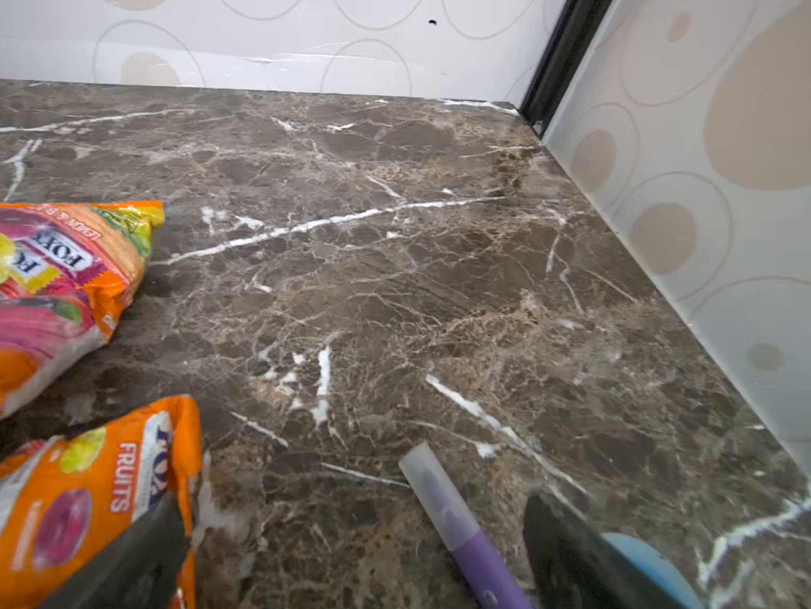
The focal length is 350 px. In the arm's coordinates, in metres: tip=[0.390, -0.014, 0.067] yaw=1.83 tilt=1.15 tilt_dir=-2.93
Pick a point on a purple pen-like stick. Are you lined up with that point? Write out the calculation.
Purple pen-like stick: pixel (512, 600)
Where the gripper would land if lowered vertically: (342, 548)
Offset right in the picture ≈ 0.059 m
Offset up in the picture ≈ -0.016 m
Picture right, in the arm's axes = (cos(yaw), sin(yaw)) = (cos(1.83), sin(1.83)) = (-0.256, 0.967)
Picture up, in the arm's axes = (-sin(yaw), cos(yaw)) = (-0.967, -0.256)
Move = offset right × picture right + offset up × picture up = 0.059 × (-0.256, 0.967) + (-0.016) × (-0.967, -0.256) = (0.000, 0.061) m
Goal = tip + move = (0.390, -0.014) + (0.000, 0.061) = (0.390, 0.047) m
Distance to move = √(0.000² + 0.061²) = 0.061 m
Lined up (within 0.02 m)? 0.061 ≥ 0.02, so no
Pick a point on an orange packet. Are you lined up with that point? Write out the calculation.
Orange packet: pixel (63, 497)
Where the gripper would land if lowered vertically: (342, 548)
Offset right in the picture ≈ -0.082 m
Offset up in the picture ≈ 0.003 m
Picture right, in the arm's axes = (cos(yaw), sin(yaw)) = (cos(1.83), sin(1.83)) = (-0.256, 0.967)
Picture up, in the arm's axes = (-sin(yaw), cos(yaw)) = (-0.967, -0.256)
Move = offset right × picture right + offset up × picture up = -0.082 × (-0.256, 0.967) + 0.003 × (-0.967, -0.256) = (0.018, -0.080) m
Goal = tip + move = (0.390, -0.014) + (0.018, -0.080) = (0.408, -0.094) m
Distance to move = √(0.018² + (-0.080)²) = 0.082 m
Lined up (within 0.02 m)? 0.082 ≥ 0.02, so no
